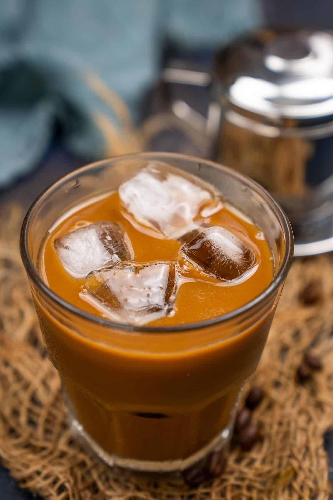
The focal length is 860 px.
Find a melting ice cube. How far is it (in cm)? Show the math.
Position in the image: (133, 291)
Opposite edges: (80, 295), (176, 288)
Size in the image = √((176 - 80)² + (295 - 288)²) = 96 px
Physical size ≈ 3.0 cm
Distance from the camera = focal length · physical size / size in the image = 860 · 3.0 / 96 = 26.9 cm
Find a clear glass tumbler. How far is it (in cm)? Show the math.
Position in the image: (150, 363)
Opposite edges: (150, 153), (158, 470)
Size in the image = √((158 - 150)² + (470 - 153)²) = 317 px
Physical size ≈ 10.2 cm
Distance from the camera = focal length · physical size / size in the image = 860 · 10.2 / 317 = 27.7 cm
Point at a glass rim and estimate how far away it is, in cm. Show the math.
Position in the image: (175, 327)
Opposite edges: (19, 247), (293, 247)
Size in the image = 293 - 19 = 274 px
Physical size ≈ 8.4 cm
Distance from the camera = focal length · physical size / size in the image = 860 · 8.4 / 274 = 26.4 cm
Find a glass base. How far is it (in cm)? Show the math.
Position in the image: (148, 463)
Opposite edges: (75, 435), (224, 448)
Size in the image = √((224 - 75)² + (448 - 435)²) = 150 px
Physical size ≈ 5.5 cm
Distance from the camera = focal length · physical size / size in the image = 860 · 5.5 / 150 = 31.5 cm
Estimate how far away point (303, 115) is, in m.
0.394
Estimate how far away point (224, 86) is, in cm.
40.9
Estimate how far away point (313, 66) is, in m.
0.403
